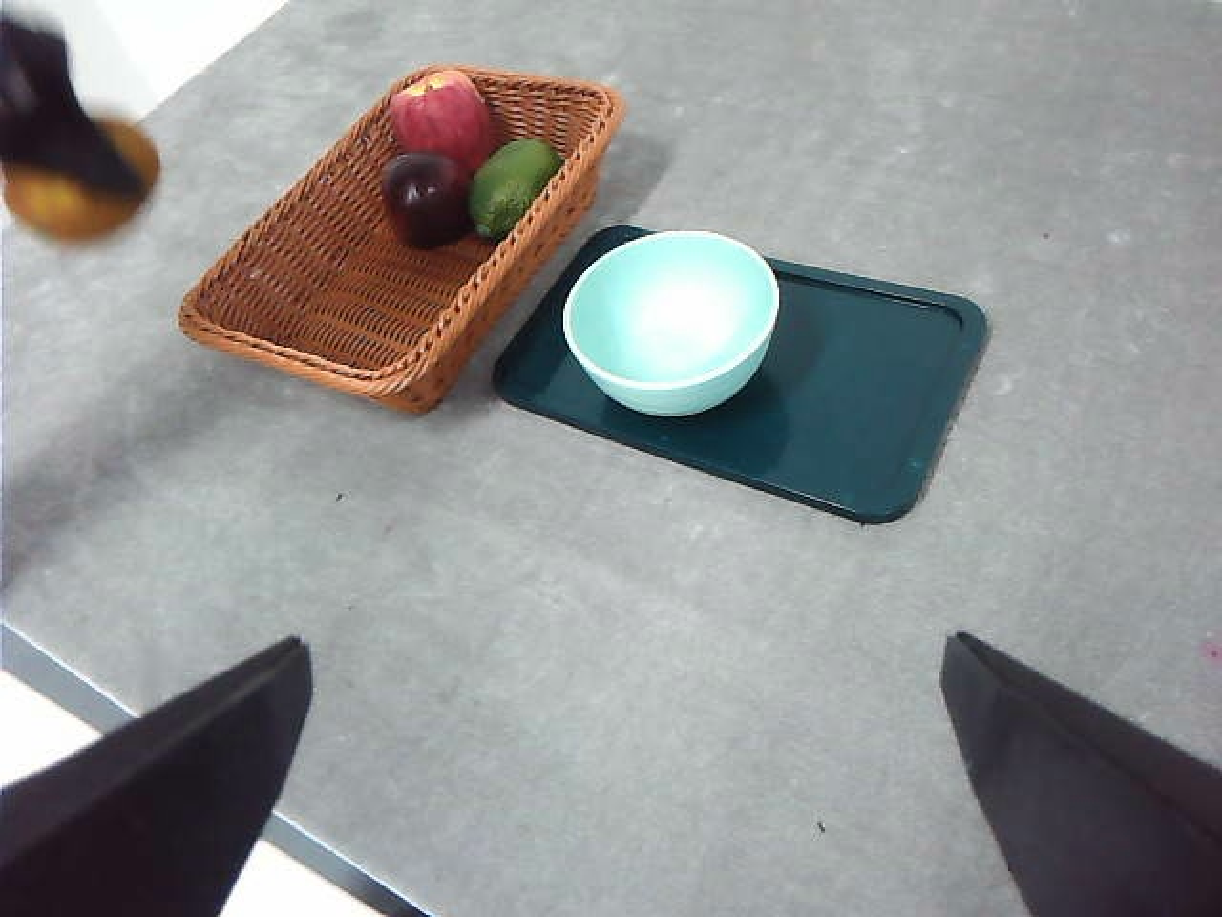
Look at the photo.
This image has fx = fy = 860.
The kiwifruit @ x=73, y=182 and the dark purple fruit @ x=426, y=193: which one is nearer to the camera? kiwifruit
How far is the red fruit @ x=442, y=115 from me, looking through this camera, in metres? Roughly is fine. 0.60
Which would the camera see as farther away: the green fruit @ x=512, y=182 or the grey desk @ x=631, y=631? green fruit
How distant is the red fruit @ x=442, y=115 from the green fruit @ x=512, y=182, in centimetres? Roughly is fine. 8
